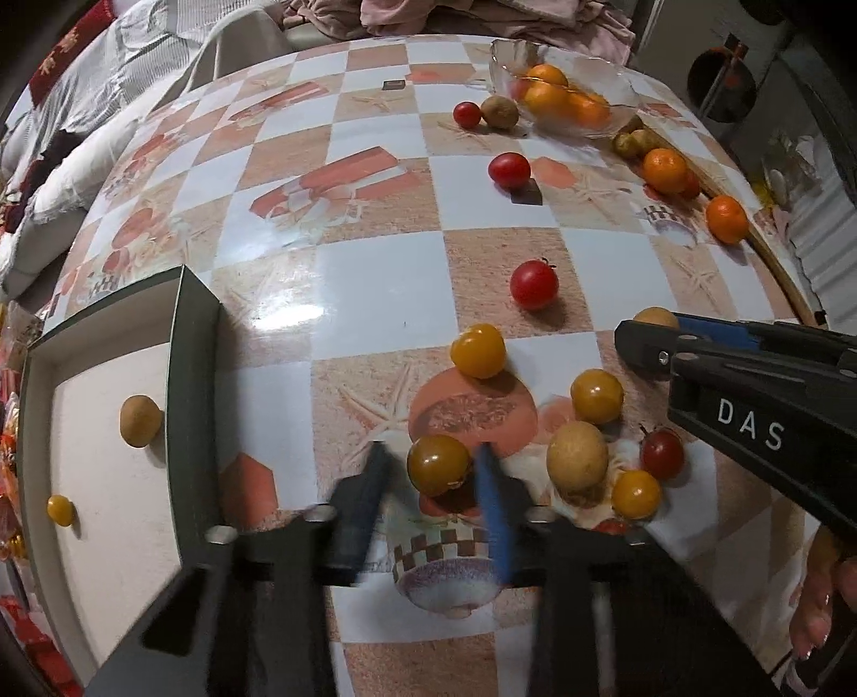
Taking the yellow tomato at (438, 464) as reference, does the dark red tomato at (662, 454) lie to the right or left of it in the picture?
Right

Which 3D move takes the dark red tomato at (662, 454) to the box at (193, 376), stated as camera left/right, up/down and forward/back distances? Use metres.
0.201m left / 0.033m up / 0.008m forward

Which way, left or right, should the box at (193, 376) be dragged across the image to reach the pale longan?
Right

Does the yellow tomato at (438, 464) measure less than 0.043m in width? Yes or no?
Yes

